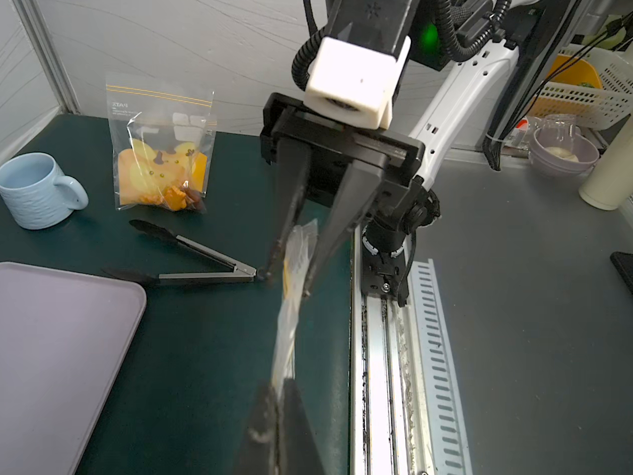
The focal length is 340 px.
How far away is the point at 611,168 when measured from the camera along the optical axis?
0.674 meters

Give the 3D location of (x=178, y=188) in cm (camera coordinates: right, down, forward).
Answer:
(-24.5, -8.2, 56.7)

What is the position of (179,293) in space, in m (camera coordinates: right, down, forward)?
(-0.209, 0.077, 0.496)

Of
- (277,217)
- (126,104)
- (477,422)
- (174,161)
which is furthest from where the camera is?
(174,161)

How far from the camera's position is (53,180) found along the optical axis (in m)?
0.505

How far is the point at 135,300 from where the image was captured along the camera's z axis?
47.7 cm

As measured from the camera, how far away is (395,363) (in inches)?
18.95

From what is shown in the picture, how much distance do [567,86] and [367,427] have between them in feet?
2.657

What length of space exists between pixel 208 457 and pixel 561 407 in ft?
1.407

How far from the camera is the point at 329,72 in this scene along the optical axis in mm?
161

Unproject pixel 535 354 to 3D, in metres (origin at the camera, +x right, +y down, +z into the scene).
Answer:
(0.291, 0.145, 0.514)

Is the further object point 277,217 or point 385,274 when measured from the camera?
point 385,274

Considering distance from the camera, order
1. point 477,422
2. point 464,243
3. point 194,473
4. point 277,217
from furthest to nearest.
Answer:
1. point 464,243
2. point 477,422
3. point 194,473
4. point 277,217

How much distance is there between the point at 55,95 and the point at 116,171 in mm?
413

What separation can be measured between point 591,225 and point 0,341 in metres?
0.966

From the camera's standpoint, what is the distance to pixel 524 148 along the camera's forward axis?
2.541 feet

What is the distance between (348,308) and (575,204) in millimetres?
512

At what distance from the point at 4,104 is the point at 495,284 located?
0.983m

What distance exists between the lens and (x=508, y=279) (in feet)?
1.927

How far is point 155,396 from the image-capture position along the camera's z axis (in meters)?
0.410

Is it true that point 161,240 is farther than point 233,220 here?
No

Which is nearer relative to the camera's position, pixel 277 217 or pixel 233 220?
pixel 277 217

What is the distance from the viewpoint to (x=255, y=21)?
2.065 ft
